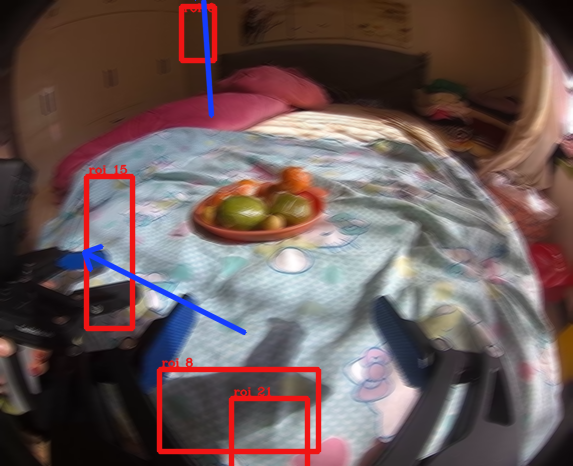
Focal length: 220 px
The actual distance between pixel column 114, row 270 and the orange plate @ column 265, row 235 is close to 0.189m.
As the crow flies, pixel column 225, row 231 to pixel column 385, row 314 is 0.165m.
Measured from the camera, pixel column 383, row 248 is 0.208m away.
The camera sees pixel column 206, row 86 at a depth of 2.135m.
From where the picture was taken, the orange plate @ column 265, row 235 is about 0.210m away.
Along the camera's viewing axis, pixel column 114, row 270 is 0.202m out.
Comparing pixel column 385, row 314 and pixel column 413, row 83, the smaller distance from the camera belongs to pixel column 385, row 314.
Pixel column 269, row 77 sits 0.851m from the camera.
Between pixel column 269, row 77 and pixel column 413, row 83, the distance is 1.387m.
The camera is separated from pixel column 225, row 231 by 0.212m.
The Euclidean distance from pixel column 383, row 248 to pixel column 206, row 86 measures 2.884m.
